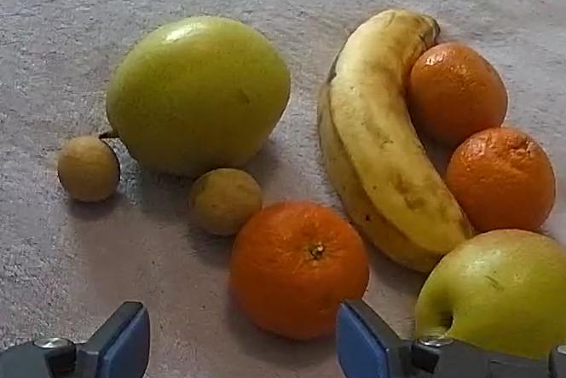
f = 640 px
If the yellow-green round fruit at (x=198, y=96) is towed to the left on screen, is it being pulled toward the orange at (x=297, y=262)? no
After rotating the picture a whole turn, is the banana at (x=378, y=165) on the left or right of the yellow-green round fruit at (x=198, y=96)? right
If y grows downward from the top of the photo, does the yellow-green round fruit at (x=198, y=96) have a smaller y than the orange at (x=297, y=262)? yes
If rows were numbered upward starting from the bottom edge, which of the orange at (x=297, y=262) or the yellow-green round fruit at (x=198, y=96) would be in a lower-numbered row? the orange
